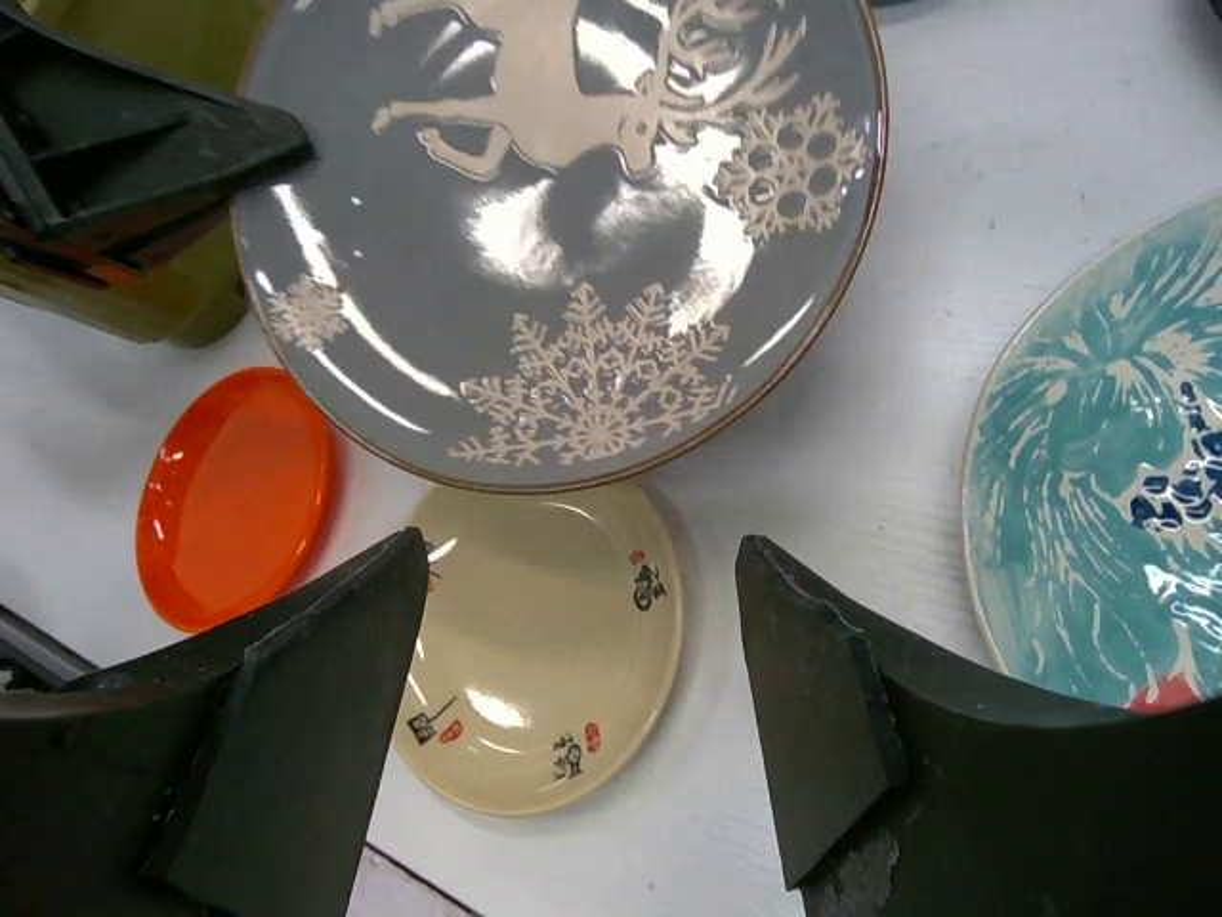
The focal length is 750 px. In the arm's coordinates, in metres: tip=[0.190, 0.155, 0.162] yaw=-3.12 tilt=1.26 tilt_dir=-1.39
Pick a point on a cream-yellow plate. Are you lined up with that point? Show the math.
Cream-yellow plate: pixel (548, 644)
Going straight down, the gripper lands at: (778, 634)
Error right in the image ≈ -0.096 m
Error up in the image ≈ 0.000 m
Image right, in the arm's axes = (cos(yaw), sin(yaw)) = (cos(-3.12), sin(-3.12)) = (-1.000, -0.022)
Image up, in the arm's axes = (-sin(yaw), cos(yaw)) = (0.022, -1.000)
Move = error right × image right + error up × image up = -0.096 × (-1.000, -0.022) + 0.000 × (0.022, -1.000) = (0.096, 0.002) m
Goal = tip + move = (0.190, 0.155) + (0.096, 0.002) = (0.286, 0.157) m
Length of the move = √(0.096² + 0.002²) = 0.096 m
Lined up (within 0.02 m)? 0.096 ≥ 0.02, so no
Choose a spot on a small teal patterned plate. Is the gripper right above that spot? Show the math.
Small teal patterned plate: pixel (1093, 472)
Going straight down, the gripper lands at: (778, 634)
Error right in the image ≈ 0.106 m
Error up in the image ≈ 0.043 m
Image right, in the arm's axes = (cos(yaw), sin(yaw)) = (cos(-3.12), sin(-3.12)) = (-1.000, -0.022)
Image up, in the arm's axes = (-sin(yaw), cos(yaw)) = (0.022, -1.000)
Move = error right × image right + error up × image up = 0.106 × (-1.000, -0.022) + 0.043 × (0.022, -1.000) = (-0.105, -0.045) m
Goal = tip + move = (0.190, 0.155) + (-0.105, -0.045) = (0.085, 0.110) m
Length of the move = √((-0.105)² + (-0.045)²) = 0.114 m
Lined up (within 0.02 m)? 0.114 ≥ 0.02, so no
